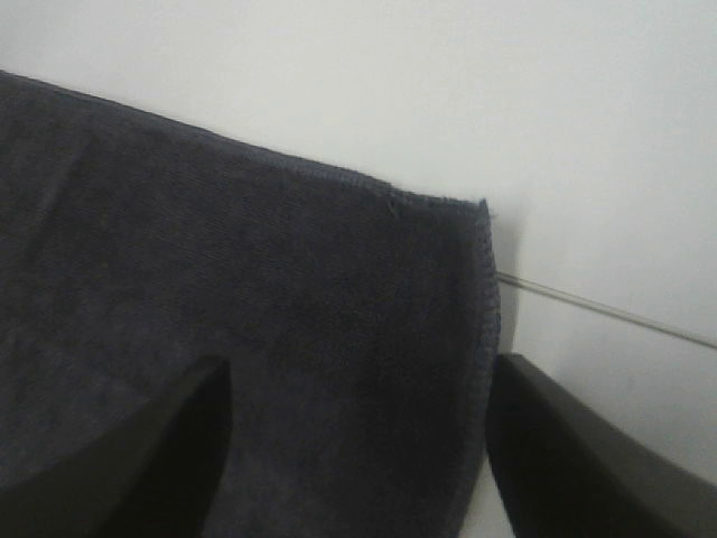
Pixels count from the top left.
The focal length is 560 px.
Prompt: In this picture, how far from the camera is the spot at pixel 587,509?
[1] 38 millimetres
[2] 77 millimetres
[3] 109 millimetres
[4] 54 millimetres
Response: 2

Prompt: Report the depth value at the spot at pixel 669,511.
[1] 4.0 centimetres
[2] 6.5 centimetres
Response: 2

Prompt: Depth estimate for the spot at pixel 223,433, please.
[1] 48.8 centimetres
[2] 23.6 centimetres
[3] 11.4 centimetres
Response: 3

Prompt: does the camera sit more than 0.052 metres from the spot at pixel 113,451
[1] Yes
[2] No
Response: 1

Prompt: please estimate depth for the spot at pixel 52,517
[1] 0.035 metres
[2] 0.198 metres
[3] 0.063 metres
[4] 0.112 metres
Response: 3

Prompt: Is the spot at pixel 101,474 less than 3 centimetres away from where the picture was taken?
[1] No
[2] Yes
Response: 1

